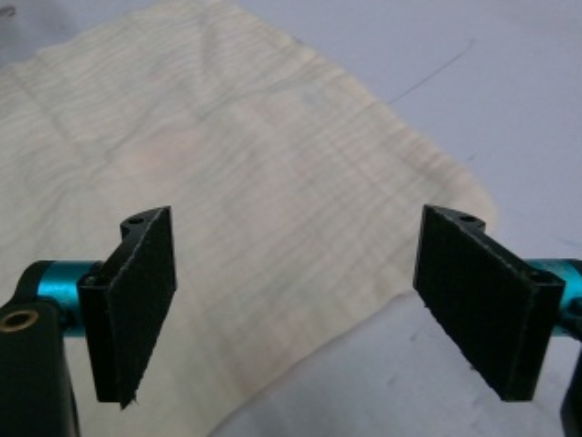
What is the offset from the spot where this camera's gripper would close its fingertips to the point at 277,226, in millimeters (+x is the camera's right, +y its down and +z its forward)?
(-5, -5, 73)

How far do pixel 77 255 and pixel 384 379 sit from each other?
14.4 centimetres

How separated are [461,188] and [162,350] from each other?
15.4 cm

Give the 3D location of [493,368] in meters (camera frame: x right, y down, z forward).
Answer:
(0.038, 0.028, 0.078)

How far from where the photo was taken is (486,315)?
80 mm

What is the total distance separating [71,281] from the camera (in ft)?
0.233

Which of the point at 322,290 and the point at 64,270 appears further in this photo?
the point at 322,290

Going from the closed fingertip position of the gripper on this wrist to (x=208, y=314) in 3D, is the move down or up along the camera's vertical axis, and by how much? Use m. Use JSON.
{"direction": "down", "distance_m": 0.031}

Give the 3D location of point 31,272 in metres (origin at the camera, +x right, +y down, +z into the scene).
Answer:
(-0.051, 0.011, 0.073)

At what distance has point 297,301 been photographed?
0.542ft

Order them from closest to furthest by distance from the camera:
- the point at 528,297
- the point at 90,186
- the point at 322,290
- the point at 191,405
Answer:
the point at 528,297
the point at 191,405
the point at 322,290
the point at 90,186

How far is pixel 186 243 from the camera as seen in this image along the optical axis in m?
0.181

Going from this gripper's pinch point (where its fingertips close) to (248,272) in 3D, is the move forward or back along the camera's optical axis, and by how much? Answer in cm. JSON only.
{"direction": "forward", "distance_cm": 6.0}

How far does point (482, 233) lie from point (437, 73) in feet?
0.606

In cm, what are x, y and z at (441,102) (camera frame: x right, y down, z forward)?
(8.3, -6.5, 22.9)

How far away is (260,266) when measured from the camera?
0.572 ft

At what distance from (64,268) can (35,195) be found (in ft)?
0.511

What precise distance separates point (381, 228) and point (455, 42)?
0.152 meters

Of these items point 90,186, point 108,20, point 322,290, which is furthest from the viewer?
point 108,20

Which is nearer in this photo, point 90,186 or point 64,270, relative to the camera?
point 64,270

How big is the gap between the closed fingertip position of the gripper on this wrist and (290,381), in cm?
6.3

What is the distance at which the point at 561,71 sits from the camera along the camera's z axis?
241 millimetres

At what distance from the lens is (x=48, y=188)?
200 millimetres

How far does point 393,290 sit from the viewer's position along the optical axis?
16.8 cm

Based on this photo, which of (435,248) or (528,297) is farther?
(435,248)

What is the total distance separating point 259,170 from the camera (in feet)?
0.671

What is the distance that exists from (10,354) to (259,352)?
4.32 inches
